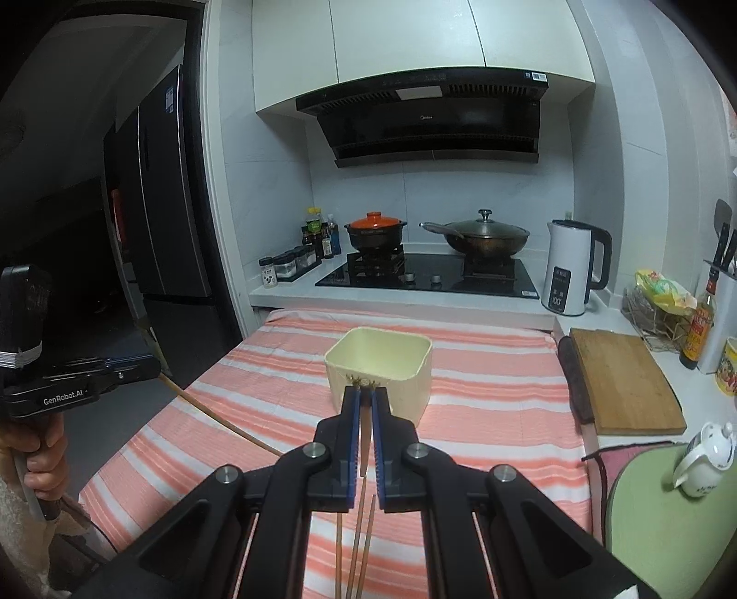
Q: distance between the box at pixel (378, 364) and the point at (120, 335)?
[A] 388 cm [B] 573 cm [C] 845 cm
A
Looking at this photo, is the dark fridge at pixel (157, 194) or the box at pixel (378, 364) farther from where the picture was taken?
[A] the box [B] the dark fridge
B
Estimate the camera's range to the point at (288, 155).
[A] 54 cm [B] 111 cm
B
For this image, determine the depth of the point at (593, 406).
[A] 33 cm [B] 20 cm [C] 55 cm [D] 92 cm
A
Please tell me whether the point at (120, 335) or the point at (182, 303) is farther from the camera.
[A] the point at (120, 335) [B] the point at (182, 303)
A
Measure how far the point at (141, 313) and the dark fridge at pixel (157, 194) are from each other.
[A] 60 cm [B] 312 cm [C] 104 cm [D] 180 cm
D
